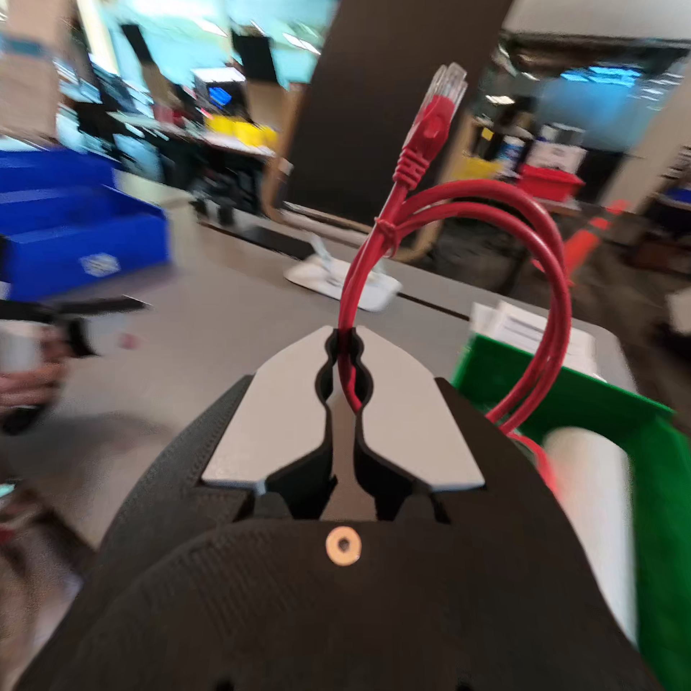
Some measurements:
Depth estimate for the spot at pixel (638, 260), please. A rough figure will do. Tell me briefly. It's roughly 3.3 m from the lens.
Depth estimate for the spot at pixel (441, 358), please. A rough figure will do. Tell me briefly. It's roughly 0.5 m from the lens.
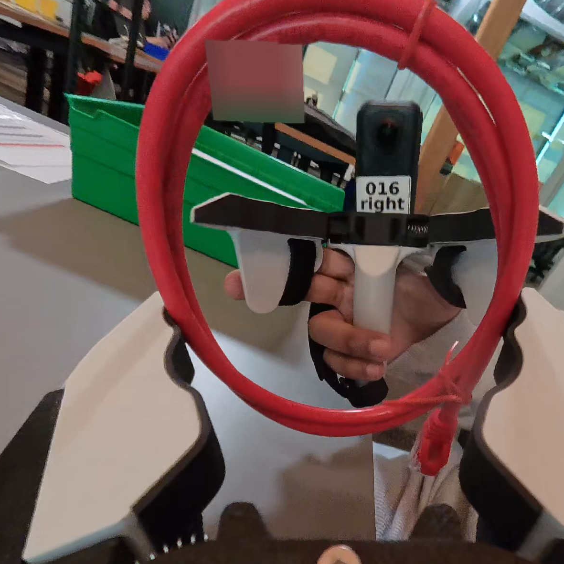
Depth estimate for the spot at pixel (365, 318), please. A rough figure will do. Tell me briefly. It's roughly 0.2 m from the lens.
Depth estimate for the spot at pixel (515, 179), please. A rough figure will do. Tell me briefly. It's roughly 0.1 m from the lens.
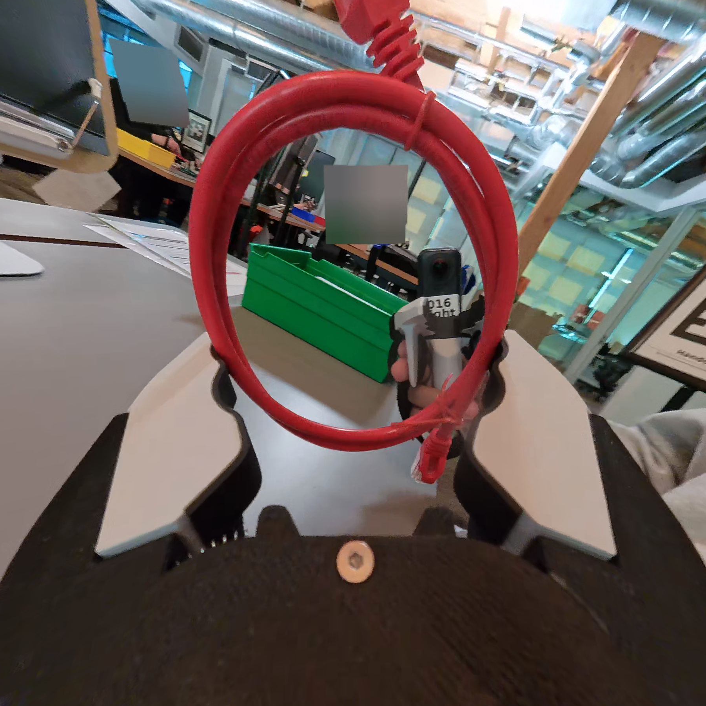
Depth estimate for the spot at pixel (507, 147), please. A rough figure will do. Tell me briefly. It's roughly 4.4 m from the lens.
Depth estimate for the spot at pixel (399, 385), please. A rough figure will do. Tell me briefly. It's roughly 0.3 m from the lens.
